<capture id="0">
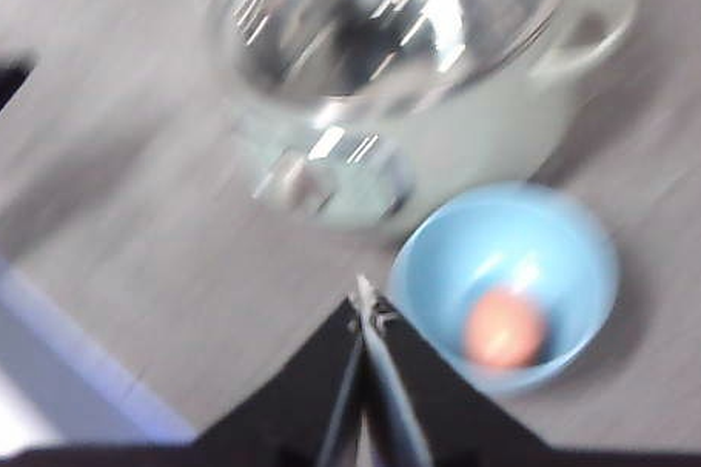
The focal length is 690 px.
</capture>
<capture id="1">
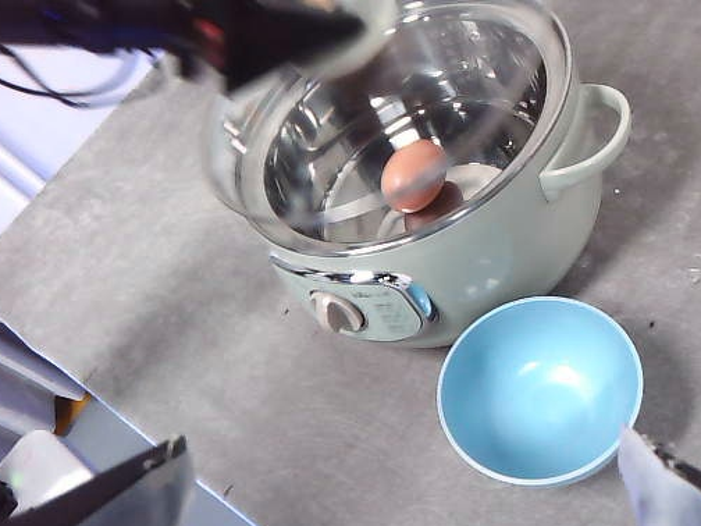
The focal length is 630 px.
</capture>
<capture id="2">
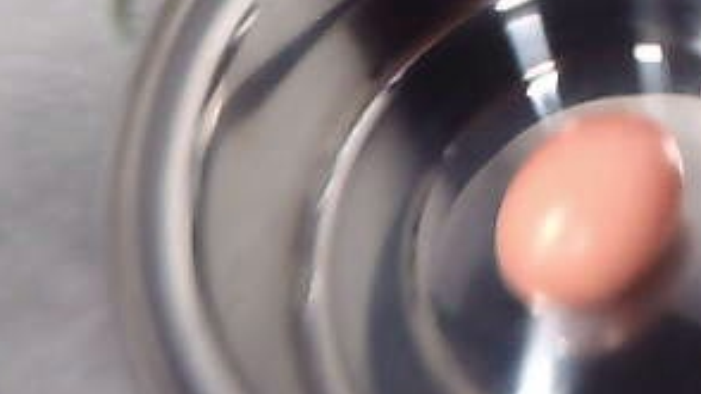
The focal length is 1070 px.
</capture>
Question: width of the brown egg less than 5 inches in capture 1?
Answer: yes

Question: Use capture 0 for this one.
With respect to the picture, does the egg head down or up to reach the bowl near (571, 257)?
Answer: up

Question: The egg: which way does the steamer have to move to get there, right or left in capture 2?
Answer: right

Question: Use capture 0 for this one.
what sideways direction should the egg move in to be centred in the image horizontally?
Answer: left

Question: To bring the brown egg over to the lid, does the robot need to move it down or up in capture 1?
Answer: up

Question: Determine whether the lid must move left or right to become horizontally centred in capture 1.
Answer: left

